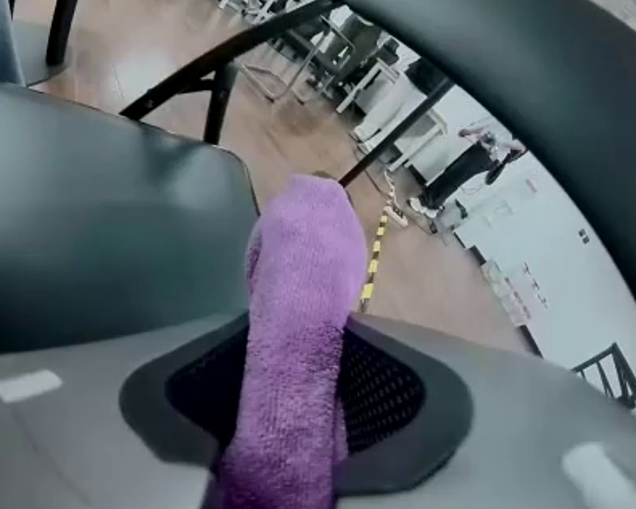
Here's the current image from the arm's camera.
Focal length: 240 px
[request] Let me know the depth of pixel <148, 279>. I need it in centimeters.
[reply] 15
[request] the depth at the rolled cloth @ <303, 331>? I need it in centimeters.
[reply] 9
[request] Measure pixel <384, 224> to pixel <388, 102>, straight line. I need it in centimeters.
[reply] 131
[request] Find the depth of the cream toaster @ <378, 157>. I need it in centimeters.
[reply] not found
